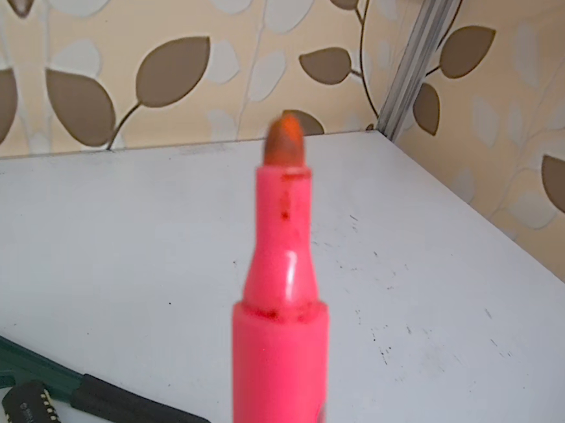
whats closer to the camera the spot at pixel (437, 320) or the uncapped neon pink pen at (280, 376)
the uncapped neon pink pen at (280, 376)
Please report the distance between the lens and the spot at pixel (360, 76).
0.774 meters
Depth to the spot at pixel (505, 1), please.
0.691 meters
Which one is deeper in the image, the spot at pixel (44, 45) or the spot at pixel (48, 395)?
the spot at pixel (44, 45)
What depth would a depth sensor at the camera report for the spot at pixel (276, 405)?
0.058 meters
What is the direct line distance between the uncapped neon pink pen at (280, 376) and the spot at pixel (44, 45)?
0.537 meters
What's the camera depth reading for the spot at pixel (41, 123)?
0.531 meters
